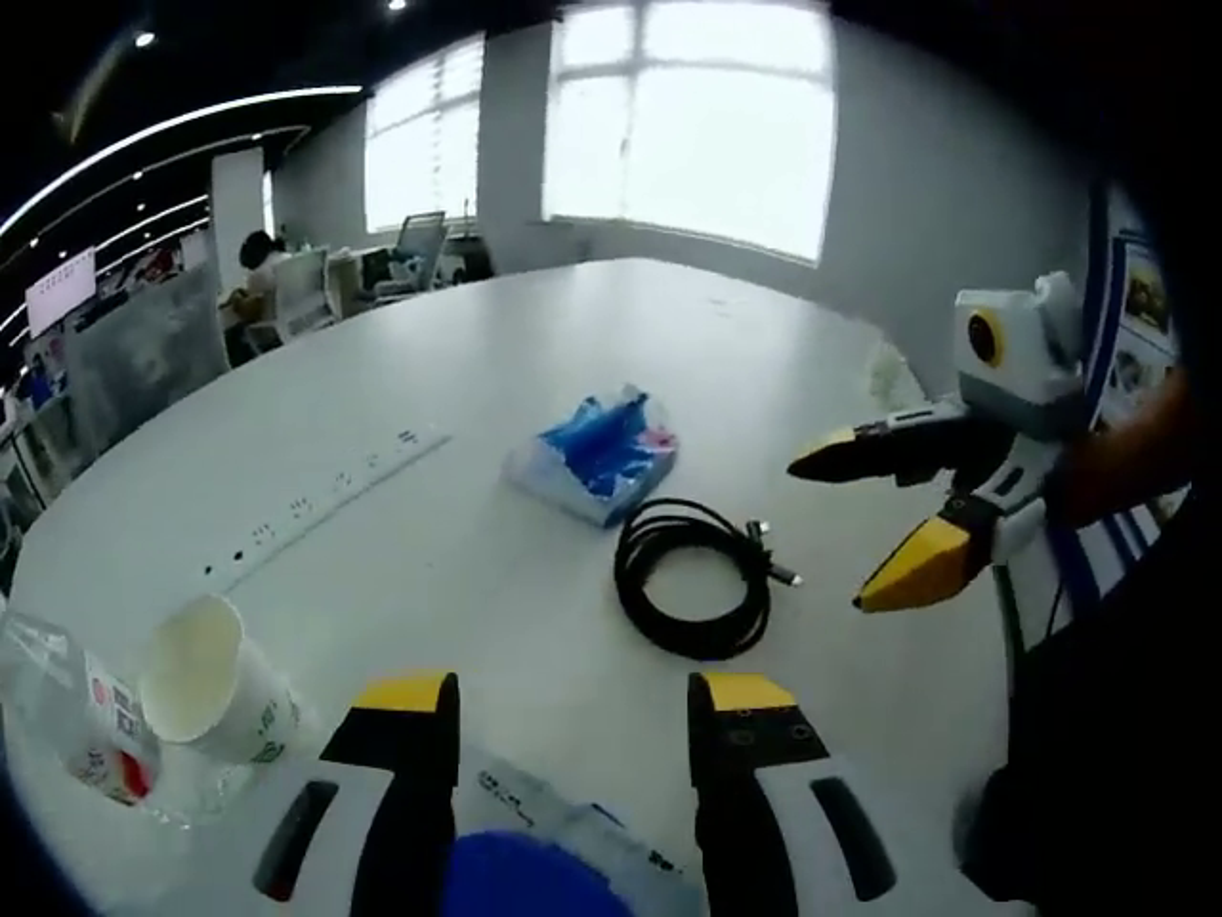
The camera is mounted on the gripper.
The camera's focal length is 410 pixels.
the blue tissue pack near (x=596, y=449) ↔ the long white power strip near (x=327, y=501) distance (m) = 0.24
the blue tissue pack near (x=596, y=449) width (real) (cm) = 8
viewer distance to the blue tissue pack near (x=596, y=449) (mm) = 314
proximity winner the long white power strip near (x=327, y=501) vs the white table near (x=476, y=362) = long white power strip
